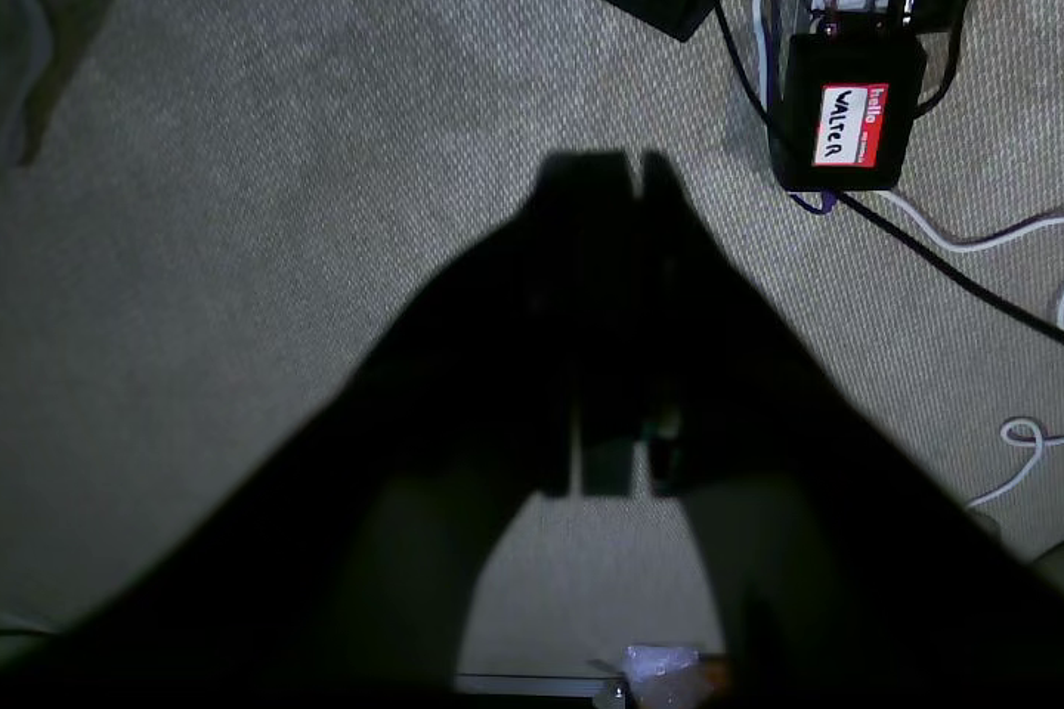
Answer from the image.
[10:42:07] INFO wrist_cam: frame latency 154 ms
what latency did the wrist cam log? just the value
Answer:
154 ms
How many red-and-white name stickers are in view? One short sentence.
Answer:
There is one red-and-white name sticker.
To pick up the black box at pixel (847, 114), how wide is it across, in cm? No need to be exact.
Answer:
Approximately 10cm
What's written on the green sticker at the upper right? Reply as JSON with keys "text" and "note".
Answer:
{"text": "hello, WALTER", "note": "the sticker is red and white, not green"}
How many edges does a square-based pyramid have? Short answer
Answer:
8 edges
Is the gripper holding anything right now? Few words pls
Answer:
Nothing that I can see
